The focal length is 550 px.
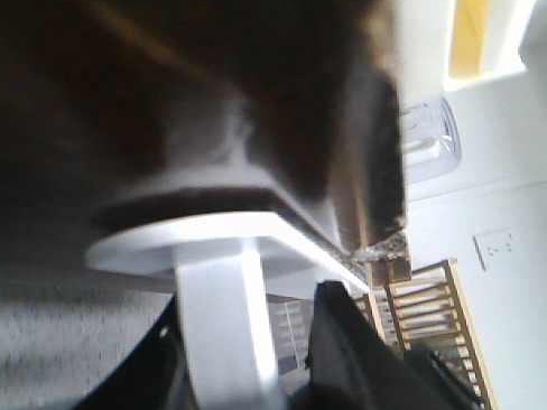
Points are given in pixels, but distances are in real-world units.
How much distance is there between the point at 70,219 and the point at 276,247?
0.035 meters

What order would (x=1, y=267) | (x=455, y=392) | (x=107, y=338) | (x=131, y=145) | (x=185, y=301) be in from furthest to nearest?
(x=455, y=392)
(x=107, y=338)
(x=1, y=267)
(x=185, y=301)
(x=131, y=145)

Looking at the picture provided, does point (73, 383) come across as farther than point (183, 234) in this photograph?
Yes

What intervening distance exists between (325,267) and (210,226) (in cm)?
6.6

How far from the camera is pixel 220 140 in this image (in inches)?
2.96

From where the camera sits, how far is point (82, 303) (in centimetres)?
34.1

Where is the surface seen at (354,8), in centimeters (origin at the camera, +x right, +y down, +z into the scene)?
(0.8, -2.1, 5.7)

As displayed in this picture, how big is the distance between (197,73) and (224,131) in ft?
0.045

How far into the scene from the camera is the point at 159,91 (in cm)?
6.2

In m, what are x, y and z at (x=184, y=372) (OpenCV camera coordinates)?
(-0.013, 0.025, 0.084)

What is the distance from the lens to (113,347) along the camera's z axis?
14.40 inches

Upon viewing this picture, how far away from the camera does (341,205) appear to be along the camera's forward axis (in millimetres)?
118

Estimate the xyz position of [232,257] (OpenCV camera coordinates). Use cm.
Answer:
(-0.7, 0.9, 9.4)

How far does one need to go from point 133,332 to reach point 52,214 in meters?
0.332

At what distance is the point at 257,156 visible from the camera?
0.270 feet

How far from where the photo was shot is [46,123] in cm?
6.3

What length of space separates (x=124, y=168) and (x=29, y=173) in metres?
0.012

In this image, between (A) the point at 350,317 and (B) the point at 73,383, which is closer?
(A) the point at 350,317

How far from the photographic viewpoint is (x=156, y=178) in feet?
0.268

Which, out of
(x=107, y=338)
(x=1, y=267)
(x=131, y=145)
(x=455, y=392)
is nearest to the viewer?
(x=131, y=145)

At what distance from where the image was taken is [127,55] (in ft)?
0.180

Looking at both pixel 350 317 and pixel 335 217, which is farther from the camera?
pixel 335 217
